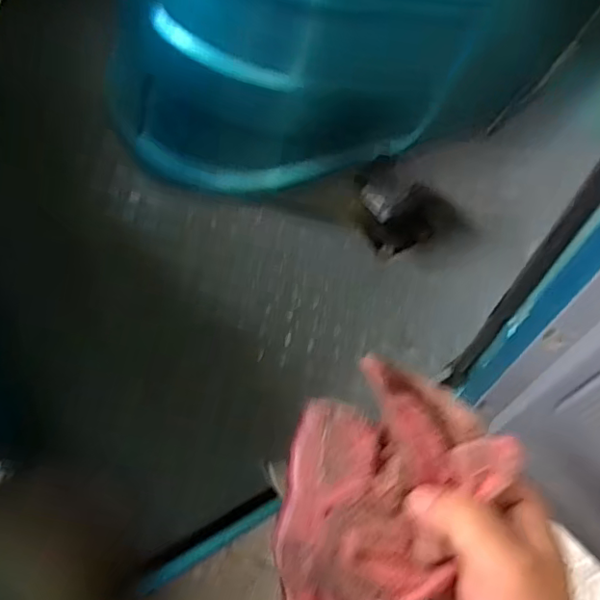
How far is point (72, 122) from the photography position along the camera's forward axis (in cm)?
74.1

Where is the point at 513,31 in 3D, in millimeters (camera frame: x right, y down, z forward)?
(248, -306, 669)

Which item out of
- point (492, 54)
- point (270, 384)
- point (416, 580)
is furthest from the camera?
point (492, 54)

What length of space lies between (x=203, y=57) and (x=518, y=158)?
418 millimetres

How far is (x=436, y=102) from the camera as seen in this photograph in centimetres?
71.6

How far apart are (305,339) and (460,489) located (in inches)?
14.54

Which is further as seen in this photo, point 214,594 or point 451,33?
point 214,594

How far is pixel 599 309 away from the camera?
34.3 cm

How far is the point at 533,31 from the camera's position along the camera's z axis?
0.678m

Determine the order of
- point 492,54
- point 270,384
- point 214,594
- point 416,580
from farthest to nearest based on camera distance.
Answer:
1. point 214,594
2. point 492,54
3. point 270,384
4. point 416,580

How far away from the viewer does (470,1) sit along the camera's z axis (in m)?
0.635

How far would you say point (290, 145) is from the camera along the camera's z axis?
691 mm

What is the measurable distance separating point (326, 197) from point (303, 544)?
479 millimetres

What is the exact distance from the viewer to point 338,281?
662mm

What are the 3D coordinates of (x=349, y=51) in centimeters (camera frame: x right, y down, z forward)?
(5.6, -27.5, 65.3)

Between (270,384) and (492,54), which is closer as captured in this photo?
(270,384)

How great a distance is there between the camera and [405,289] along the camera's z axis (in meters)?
0.645

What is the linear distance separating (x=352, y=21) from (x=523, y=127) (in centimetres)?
27.0

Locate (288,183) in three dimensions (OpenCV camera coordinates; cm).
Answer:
(-1.3, -14.1, 70.9)

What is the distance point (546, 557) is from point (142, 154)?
0.637m

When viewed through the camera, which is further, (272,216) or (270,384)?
(272,216)

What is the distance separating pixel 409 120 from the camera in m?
0.723

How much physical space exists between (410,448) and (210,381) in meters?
0.359
